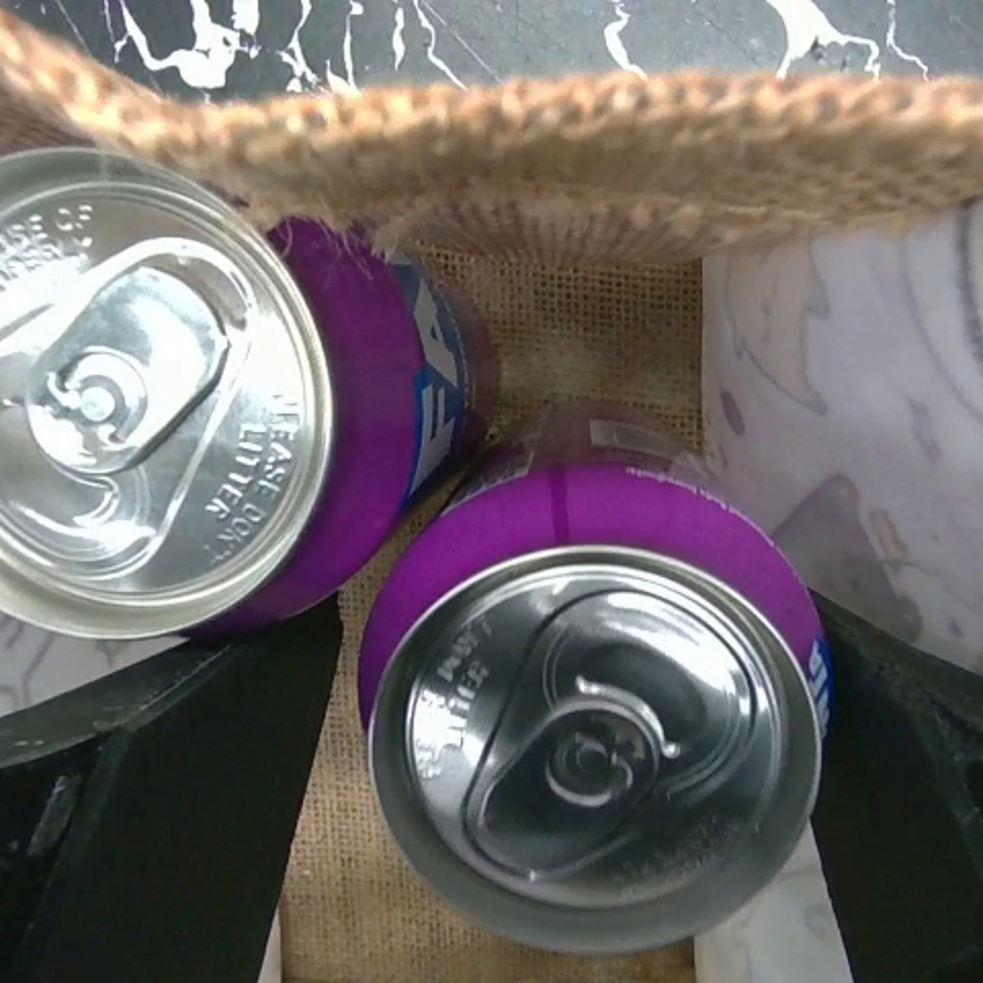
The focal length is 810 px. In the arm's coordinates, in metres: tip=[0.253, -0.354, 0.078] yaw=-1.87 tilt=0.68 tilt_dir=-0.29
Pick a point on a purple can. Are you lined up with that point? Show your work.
Purple can: at (596, 674)
Spot straight below the gripper: (550, 599)
Offset right in the picture ≈ 0.006 m
Offset up in the picture ≈ 0.010 m, ignoring height (the point only appears below the landing spot because of the viewpoint)
Picture right, in the arm's axes = (cos(yaw), sin(yaw)) = (cos(-1.87), sin(-1.87)) = (-0.295, -0.956)
Picture up, in the arm's axes = (-sin(yaw), cos(yaw)) = (0.956, -0.295)
Move = offset right × picture right + offset up × picture up = 0.006 × (-0.295, -0.956) + 0.010 × (0.956, -0.295) = (0.008, -0.009) m
Goal = tip + move = (0.253, -0.354) + (0.008, -0.009) = (0.261, -0.363) m
Length of the move = √(0.008² + (-0.009)²) = 0.012 m
Lined up (within 0.02 m)? 0.012 < 0.02, so yes
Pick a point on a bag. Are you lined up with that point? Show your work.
Bag: at (605, 326)
Spot straight below the gripper: (550, 599)
Offset right in the picture ≈ 0.011 m
Offset up in the picture ≈ 0.049 m
Picture right, in the arm's axes = (cos(yaw), sin(yaw)) = (cos(-1.87), sin(-1.87)) = (-0.295, -0.956)
Picture up, in the arm's axes = (-sin(yaw), cos(yaw)) = (0.956, -0.295)
Move = offset right × picture right + offset up × picture up = 0.011 × (-0.295, -0.956) + 0.049 × (0.956, -0.295) = (0.044, -0.025) m
Goal = tip + move = (0.253, -0.354) + (0.044, -0.025) = (0.297, -0.379) m
Length of the move = √(0.044² + (-0.025)²) = 0.051 m
Lined up (within 0.02 m)? 0.051 ≥ 0.02, so no
